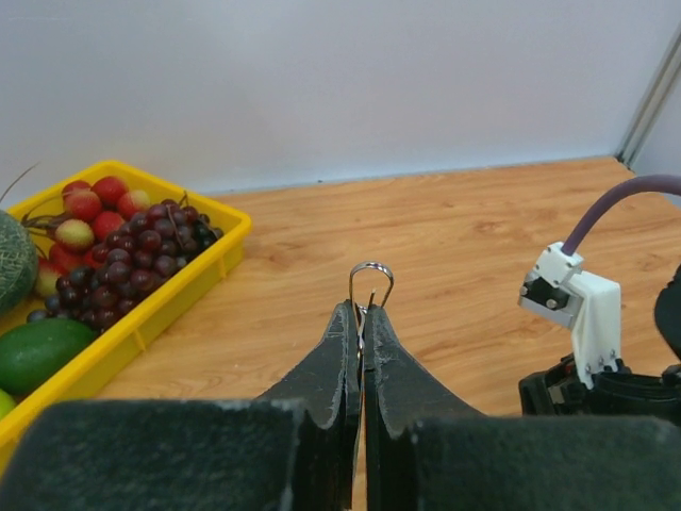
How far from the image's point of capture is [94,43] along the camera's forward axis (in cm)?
55.9

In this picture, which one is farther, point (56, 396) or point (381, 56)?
point (381, 56)

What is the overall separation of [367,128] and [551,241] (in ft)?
1.073

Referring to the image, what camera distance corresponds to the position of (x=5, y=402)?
38.3 centimetres

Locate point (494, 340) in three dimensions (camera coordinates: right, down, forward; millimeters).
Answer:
(176, 97, 516)

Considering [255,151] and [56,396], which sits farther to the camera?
[255,151]

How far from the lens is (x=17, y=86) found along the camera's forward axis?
56.8 cm

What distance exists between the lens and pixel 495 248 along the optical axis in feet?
2.089

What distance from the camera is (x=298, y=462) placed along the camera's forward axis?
32 millimetres

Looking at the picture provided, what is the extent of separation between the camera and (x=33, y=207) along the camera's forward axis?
0.561 meters

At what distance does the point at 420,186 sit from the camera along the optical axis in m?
0.747

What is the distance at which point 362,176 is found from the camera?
0.775 m

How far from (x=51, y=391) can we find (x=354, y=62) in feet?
1.747

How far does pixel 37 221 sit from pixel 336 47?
432mm

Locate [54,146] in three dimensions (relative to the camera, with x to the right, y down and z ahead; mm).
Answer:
(-375, -143, 622)

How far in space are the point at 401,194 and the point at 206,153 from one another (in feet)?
0.981

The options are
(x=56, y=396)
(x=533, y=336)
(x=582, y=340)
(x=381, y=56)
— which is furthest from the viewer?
(x=381, y=56)

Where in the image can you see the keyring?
(370, 264)
